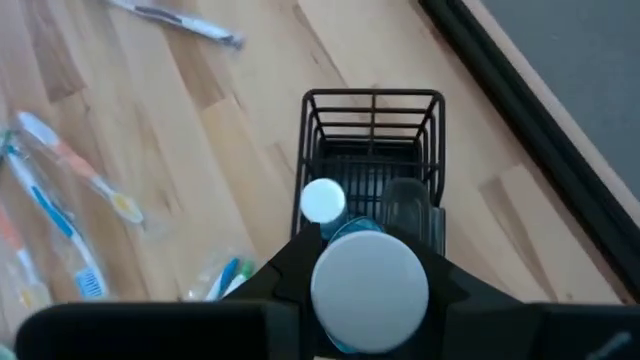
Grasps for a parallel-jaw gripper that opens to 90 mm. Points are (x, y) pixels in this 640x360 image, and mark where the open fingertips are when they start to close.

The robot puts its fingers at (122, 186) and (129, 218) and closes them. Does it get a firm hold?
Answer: No

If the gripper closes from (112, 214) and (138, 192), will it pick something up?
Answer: Yes

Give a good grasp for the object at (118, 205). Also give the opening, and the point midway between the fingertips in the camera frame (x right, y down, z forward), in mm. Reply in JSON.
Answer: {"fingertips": [[104, 224], [151, 188]], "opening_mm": 50, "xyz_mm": [-167, 22, 280]}

